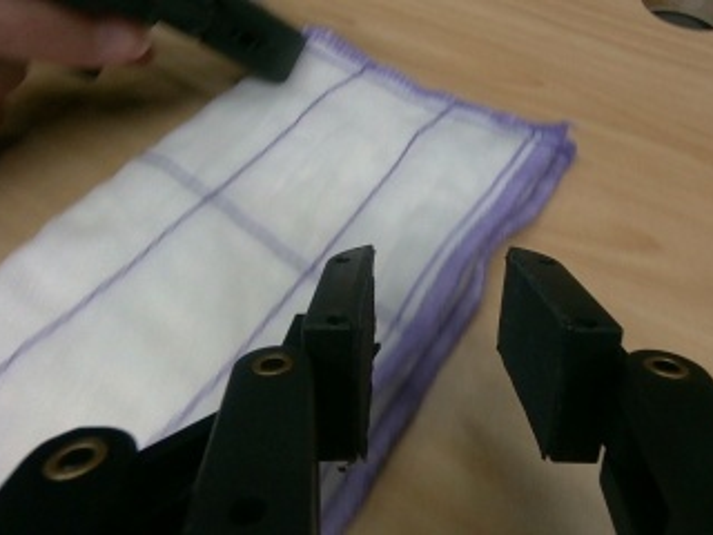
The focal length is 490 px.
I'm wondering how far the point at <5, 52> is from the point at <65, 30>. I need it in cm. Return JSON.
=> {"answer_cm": 2.0}
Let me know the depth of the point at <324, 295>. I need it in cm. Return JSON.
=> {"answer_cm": 8.4}
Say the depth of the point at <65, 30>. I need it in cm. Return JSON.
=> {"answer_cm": 17.0}
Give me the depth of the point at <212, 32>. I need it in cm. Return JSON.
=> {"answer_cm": 18.6}
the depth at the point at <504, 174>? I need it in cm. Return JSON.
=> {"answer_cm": 17.5}
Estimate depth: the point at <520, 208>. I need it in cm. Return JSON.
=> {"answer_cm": 16.7}
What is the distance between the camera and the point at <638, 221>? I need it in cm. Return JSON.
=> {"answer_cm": 16.5}
